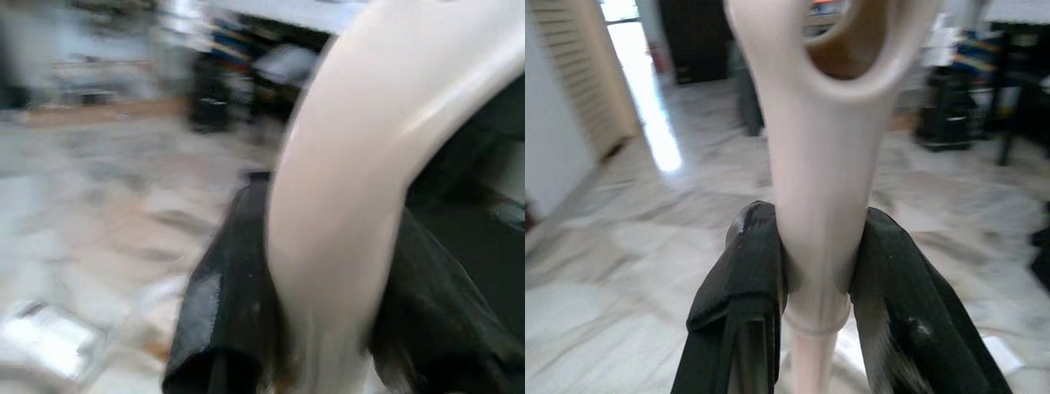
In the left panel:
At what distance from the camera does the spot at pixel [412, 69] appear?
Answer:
About 6.7 cm
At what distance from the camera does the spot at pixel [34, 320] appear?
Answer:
About 83.9 cm
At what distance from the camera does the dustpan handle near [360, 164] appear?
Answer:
About 7.2 cm
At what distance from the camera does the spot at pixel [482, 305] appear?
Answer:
About 6.3 cm
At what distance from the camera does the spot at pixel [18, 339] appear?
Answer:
About 81.9 cm
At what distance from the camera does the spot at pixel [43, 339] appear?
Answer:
About 80.9 cm
